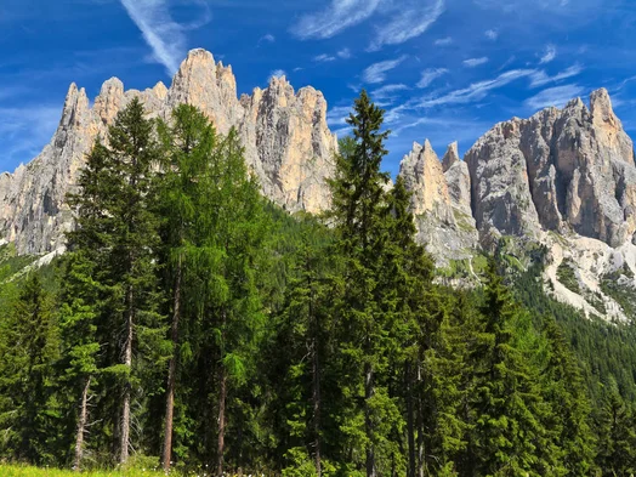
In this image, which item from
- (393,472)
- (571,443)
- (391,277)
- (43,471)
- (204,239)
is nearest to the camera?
(43,471)

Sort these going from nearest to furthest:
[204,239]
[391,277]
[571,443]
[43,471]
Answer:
[43,471] → [204,239] → [391,277] → [571,443]

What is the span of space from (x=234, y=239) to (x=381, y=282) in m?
6.04

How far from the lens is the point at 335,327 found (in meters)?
18.4

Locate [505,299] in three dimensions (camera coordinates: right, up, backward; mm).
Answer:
(9089, -2944, -23283)

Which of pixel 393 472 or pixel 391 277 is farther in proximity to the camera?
pixel 393 472

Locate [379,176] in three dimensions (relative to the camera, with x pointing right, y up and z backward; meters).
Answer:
(2.37, 2.40, -18.44)

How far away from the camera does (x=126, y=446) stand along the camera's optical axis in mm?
14412

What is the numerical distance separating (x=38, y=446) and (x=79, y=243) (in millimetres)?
15819

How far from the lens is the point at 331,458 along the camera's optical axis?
20.1m

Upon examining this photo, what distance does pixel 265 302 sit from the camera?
2062cm

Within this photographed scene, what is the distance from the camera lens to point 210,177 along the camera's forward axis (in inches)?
638

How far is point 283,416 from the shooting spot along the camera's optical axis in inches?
863

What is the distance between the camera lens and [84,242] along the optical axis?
1608 cm

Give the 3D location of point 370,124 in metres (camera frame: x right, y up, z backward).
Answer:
(2.05, 4.45, -18.49)

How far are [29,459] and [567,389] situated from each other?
112 feet

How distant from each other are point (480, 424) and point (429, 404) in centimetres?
316

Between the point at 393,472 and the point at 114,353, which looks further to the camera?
the point at 393,472

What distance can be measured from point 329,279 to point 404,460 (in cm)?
1430

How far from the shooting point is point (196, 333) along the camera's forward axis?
16310 millimetres

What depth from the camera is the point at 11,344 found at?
1062 inches

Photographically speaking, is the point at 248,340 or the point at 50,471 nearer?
the point at 50,471

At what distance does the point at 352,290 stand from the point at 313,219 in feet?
11.9
